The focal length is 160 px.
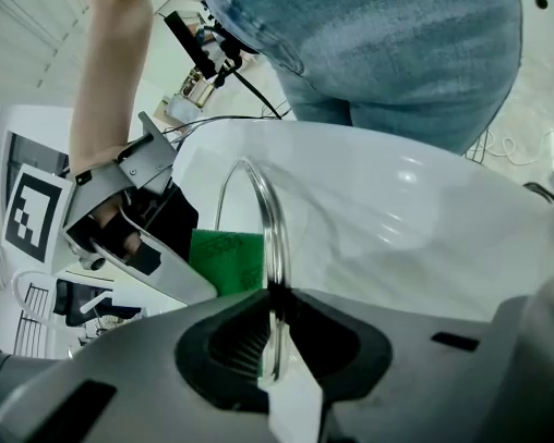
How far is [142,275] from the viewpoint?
9.5cm

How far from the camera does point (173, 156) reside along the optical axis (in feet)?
0.41

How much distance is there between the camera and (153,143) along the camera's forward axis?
114 millimetres

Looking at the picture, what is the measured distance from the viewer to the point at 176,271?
0.11 m

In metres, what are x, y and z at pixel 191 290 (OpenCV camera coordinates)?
(-0.066, 0.055, 0.117)

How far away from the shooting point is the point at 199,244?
0.14 m

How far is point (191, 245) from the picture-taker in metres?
0.14

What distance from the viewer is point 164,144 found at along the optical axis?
0.393ft

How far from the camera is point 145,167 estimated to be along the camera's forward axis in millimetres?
109

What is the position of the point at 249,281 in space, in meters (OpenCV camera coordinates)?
(-0.026, 0.056, 0.149)

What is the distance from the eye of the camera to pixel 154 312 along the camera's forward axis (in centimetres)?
28.8

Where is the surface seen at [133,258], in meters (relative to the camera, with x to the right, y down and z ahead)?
(-0.100, 0.028, 0.093)
